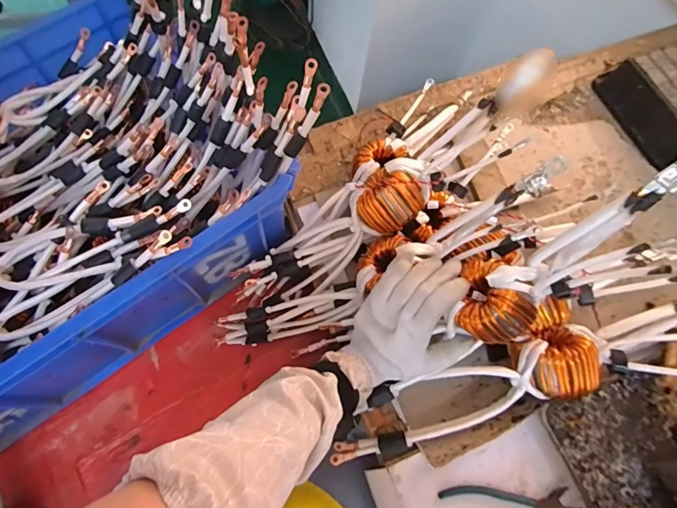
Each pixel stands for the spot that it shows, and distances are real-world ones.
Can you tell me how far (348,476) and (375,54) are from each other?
3.838ft

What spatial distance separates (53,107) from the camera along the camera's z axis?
0.532 meters

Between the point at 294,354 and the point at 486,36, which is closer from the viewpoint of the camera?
the point at 294,354

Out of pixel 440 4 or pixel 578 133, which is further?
pixel 440 4

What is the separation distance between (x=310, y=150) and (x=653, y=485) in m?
0.606

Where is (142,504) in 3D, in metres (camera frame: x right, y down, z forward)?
(-0.120, 0.153, 0.229)

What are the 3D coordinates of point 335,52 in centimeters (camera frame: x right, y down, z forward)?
(-1.8, -77.2, 151.5)

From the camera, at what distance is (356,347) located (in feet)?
1.577

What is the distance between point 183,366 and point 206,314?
81mm

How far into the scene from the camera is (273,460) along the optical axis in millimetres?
293

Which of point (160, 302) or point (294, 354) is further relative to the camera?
point (294, 354)

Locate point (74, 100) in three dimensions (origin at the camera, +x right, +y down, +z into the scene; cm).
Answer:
(-38.1, -22.0, 52.8)

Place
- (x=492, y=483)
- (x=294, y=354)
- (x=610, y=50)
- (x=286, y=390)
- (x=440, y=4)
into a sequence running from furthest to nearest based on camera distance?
(x=440, y=4)
(x=610, y=50)
(x=294, y=354)
(x=492, y=483)
(x=286, y=390)

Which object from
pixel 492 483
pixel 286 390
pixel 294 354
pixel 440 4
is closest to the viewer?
pixel 286 390

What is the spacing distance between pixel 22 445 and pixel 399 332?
529 millimetres

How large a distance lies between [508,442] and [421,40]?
115.0cm

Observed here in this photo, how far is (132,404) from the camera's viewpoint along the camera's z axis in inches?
20.98

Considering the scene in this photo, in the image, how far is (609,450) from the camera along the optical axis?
1.627ft

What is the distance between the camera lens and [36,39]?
0.500 m

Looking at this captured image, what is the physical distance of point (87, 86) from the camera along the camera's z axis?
526 mm

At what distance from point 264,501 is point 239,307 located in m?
0.310

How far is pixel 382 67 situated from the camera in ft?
4.217

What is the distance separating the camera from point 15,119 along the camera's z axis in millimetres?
507
